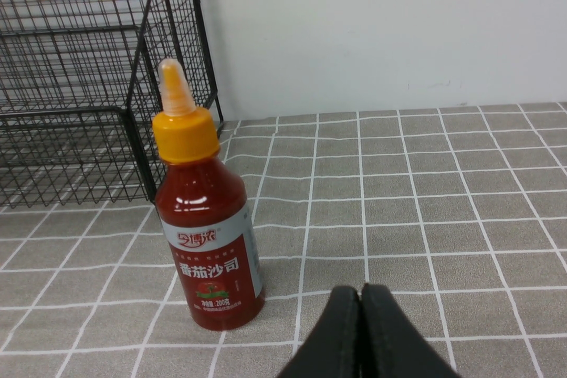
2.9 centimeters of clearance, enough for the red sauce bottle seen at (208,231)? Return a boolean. false
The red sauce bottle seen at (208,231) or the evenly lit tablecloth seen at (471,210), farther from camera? the evenly lit tablecloth
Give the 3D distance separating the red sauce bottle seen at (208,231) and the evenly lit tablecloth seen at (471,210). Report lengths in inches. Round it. 9 inches
